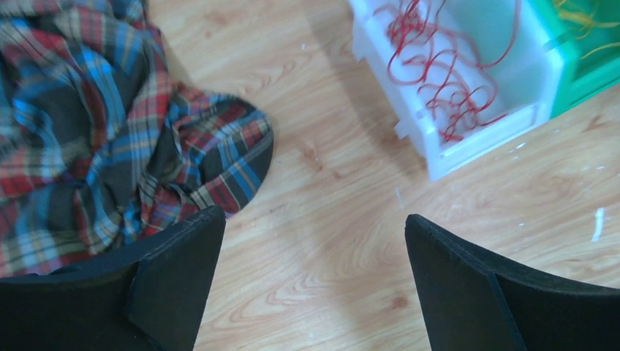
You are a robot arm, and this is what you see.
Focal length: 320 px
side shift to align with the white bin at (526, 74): right 17.8 centimetres
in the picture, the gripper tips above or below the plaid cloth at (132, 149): below
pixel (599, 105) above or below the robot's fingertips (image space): above
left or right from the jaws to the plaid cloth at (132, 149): left
